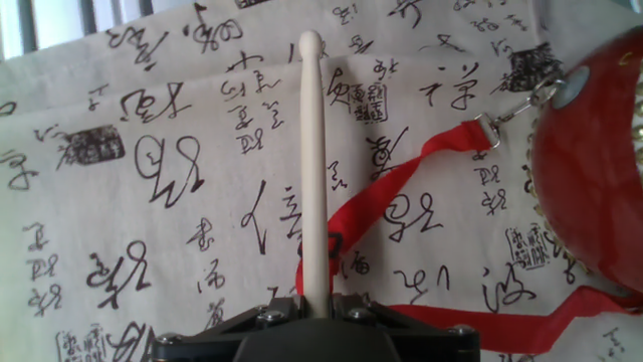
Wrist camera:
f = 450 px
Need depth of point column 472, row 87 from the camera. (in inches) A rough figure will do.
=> 13 inches
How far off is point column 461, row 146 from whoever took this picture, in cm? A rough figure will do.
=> 33 centimetres
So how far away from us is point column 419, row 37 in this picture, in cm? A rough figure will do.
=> 35 centimetres
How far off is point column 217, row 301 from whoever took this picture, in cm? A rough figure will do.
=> 29 centimetres
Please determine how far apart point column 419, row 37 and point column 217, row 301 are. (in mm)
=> 241 millimetres
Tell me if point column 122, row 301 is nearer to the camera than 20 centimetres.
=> nope
